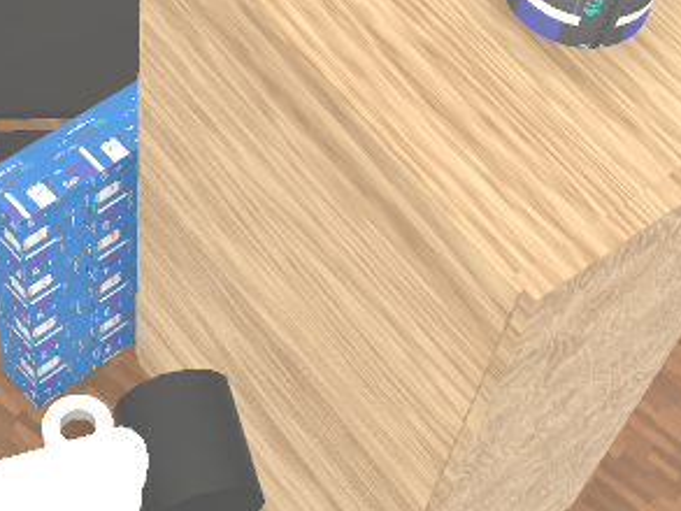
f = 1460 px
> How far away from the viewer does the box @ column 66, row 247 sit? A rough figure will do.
About 112 cm
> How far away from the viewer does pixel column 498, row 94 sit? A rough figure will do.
About 80 cm
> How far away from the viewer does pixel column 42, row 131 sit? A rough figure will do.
About 144 cm
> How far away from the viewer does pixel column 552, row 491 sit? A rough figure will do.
About 118 cm
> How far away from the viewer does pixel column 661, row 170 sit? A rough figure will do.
About 78 cm
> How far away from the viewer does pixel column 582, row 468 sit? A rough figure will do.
About 119 cm
